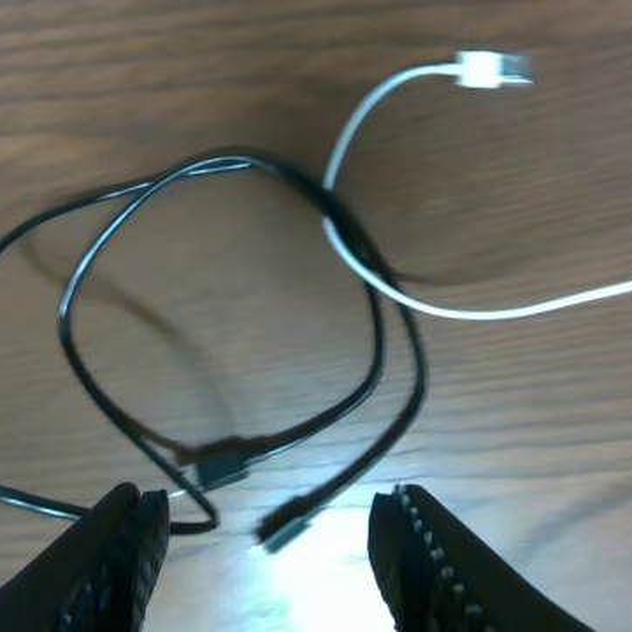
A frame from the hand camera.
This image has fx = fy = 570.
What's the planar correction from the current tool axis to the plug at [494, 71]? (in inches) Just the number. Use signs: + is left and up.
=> (-3.7, 2.4)
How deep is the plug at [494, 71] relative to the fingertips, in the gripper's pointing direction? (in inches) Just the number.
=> 7.5
